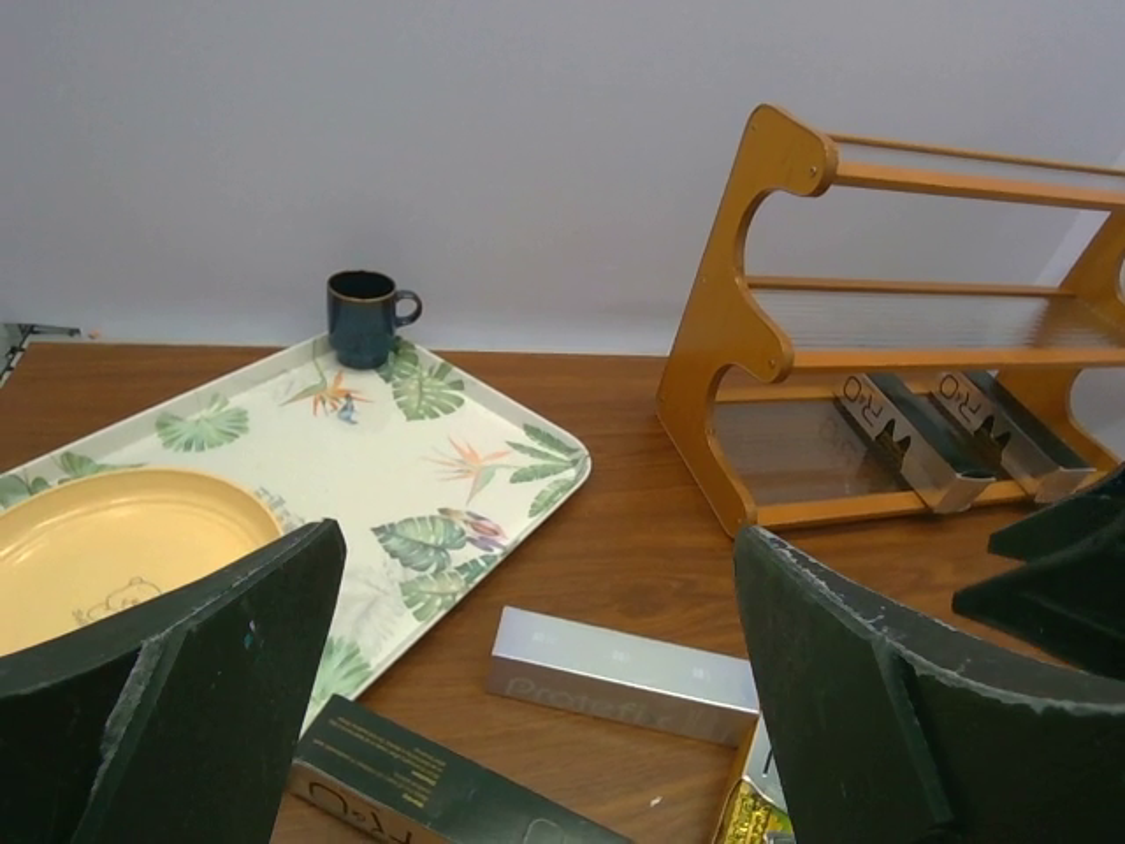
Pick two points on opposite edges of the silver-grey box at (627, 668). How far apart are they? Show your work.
Physical size ≈ 5.3 cm
Edges: (616, 720), (635, 637)
Apparent size = sqrt((635 - 616)^2 + (720 - 637)^2) = 85 px
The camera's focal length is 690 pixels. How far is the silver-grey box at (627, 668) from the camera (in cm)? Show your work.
Depth = focal length * physical size / apparent size = 690 * 5.3 / 85 = 43.0 cm
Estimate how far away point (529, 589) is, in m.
0.509
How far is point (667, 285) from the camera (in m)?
0.776
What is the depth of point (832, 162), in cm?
45.8
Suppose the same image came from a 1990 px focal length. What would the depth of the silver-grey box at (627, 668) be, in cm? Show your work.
Depth = focal length * physical size / apparent size = 1990 * 5.3 / 85 = 124.1 cm
